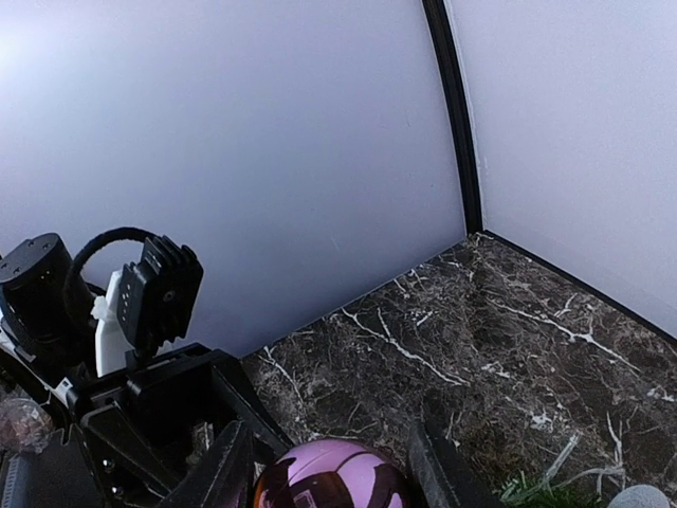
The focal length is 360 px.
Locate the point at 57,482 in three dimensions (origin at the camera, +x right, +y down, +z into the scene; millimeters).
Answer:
(-511, 428, 455)

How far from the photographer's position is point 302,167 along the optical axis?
0.60 m

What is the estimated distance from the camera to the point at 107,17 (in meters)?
0.38

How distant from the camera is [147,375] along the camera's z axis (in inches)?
7.06

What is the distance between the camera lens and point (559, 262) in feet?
1.97

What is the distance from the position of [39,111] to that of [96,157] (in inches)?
4.82

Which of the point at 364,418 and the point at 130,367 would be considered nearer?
the point at 130,367

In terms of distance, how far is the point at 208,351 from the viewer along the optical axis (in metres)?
0.22

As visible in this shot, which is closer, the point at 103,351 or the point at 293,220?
the point at 103,351

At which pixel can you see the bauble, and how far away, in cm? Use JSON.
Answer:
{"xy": [334, 477], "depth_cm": 7.7}

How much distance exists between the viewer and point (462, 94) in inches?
25.09

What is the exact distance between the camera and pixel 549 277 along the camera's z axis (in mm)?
566

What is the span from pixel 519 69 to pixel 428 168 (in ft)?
0.91

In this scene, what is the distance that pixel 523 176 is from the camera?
1.975 feet

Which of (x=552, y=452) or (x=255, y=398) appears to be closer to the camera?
(x=255, y=398)

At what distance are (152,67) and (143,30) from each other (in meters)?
0.06

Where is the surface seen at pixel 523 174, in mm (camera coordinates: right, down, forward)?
(362, -150, 598)

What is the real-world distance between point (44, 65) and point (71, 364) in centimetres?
45.6
